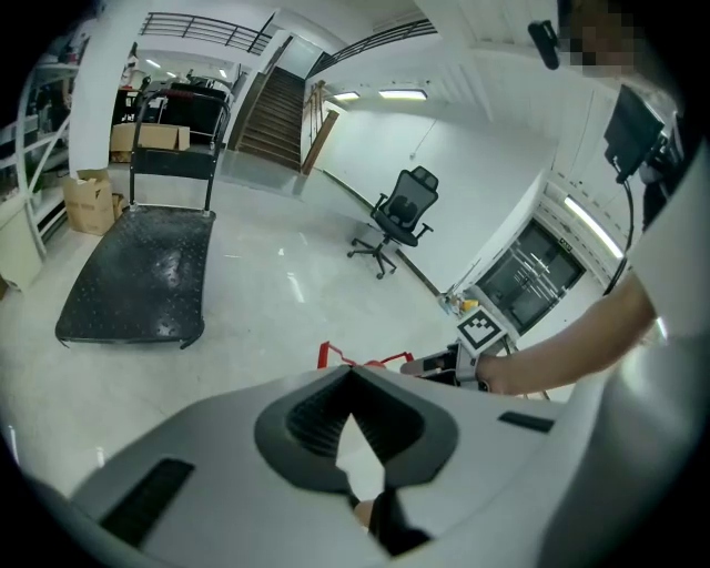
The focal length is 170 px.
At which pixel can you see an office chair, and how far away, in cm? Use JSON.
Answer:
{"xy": [403, 217], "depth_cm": 181.2}

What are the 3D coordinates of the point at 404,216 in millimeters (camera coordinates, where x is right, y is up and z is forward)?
(597, 769, 1807)

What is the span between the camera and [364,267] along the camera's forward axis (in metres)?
1.757

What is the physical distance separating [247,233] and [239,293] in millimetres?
621

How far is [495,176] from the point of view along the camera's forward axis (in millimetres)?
1600

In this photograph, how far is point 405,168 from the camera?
8.566 ft

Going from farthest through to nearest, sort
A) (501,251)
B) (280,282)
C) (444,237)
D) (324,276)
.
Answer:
(501,251) > (444,237) > (324,276) > (280,282)

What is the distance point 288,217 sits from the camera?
4.955ft

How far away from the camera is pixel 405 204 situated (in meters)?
1.753

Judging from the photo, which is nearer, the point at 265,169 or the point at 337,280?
the point at 337,280

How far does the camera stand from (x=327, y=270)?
4.522 feet

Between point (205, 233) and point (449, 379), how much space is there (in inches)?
45.30

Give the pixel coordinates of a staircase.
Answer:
(273, 118)

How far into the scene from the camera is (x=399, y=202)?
1753 mm

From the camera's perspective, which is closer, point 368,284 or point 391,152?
point 368,284

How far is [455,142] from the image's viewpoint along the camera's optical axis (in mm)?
1908

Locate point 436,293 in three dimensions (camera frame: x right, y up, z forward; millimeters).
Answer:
(1231, -143, 2301)

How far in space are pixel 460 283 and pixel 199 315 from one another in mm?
2642

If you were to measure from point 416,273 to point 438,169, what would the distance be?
5.647ft
